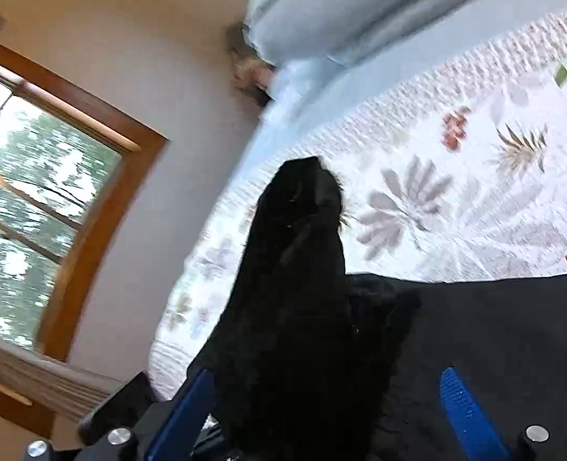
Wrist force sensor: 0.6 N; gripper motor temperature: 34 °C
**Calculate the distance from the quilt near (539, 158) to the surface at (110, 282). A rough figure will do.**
1.7m

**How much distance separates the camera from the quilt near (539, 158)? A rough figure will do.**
0.3m

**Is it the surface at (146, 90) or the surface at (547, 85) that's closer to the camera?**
The surface at (547, 85)

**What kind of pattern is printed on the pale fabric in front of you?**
Leaves and flowers

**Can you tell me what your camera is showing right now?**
A tilted view of a pale patterned cover with black fabric lying on it, a wood-framed window off to the left, and parts of a gripper along the bottom edge.

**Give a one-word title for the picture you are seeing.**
Bedroom

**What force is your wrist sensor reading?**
My wrist force sensor reads 0.6 N.

